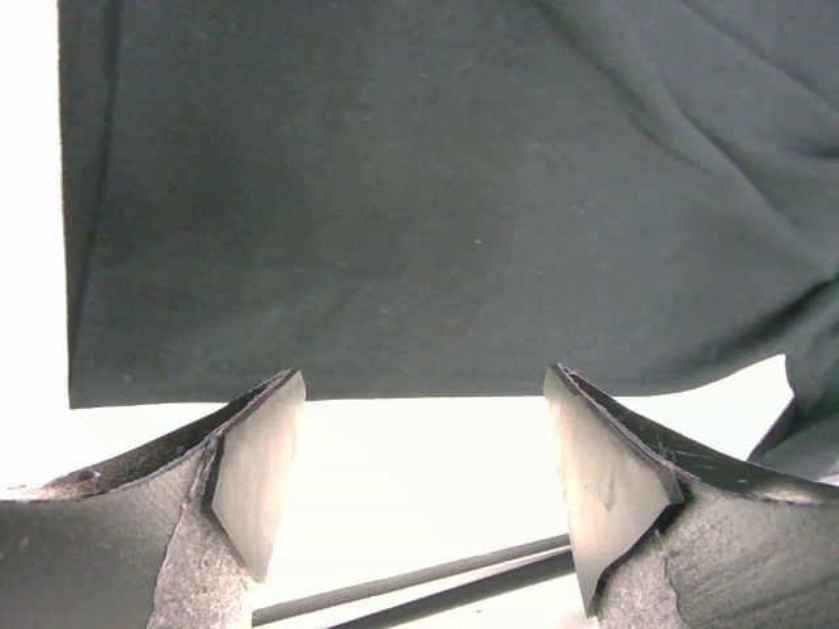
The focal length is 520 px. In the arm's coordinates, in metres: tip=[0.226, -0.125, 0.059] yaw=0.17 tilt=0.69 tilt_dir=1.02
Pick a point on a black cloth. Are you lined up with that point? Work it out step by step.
Black cloth: at (429, 197)
Where the gripper would land if lowered straight down: (355, 320)
Gap right in the picture ≈ 0.031 m
Gap up in the picture ≈ 0.043 m
Picture right, in the arm's axes = (cos(yaw), sin(yaw)) = (cos(0.17), sin(0.17)) = (0.986, 0.169)
Picture up, in the arm's axes = (-sin(yaw), cos(yaw)) = (-0.169, 0.986)
Move = gap right * picture right + gap up * picture up = 0.031 * (0.986, 0.169) + 0.043 * (-0.169, 0.986) = (0.023, 0.048) m
New position = tip + move = (0.226, -0.125) + (0.023, 0.048) = (0.249, -0.077) m
Length of the move = sqrt(0.023^2 + 0.048^2) = 0.053 m
Lined up (within 0.02 m)? 0.053 >= 0.02, so no
